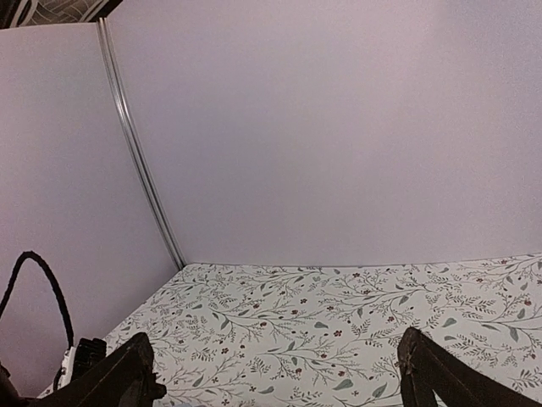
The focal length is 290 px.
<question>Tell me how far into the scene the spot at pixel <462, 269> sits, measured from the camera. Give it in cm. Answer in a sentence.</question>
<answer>It's about 54.9 centimetres away.</answer>
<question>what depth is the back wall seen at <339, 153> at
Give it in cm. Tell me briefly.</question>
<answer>Approximately 61.8 centimetres.</answer>
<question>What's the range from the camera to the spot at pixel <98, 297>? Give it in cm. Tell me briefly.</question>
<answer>Roughly 72.1 centimetres.</answer>
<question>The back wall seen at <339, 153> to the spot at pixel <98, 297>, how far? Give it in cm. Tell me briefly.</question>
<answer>Roughly 77.5 centimetres in a straight line.</answer>
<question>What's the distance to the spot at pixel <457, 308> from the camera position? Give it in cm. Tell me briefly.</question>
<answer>Looks like 45.5 centimetres.</answer>
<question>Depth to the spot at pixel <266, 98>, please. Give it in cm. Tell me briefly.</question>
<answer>63.9 centimetres, roughly.</answer>
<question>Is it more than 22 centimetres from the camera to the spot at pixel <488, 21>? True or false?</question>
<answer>True</answer>
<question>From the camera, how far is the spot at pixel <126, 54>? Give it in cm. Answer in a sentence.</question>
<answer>It's about 76.6 centimetres away.</answer>
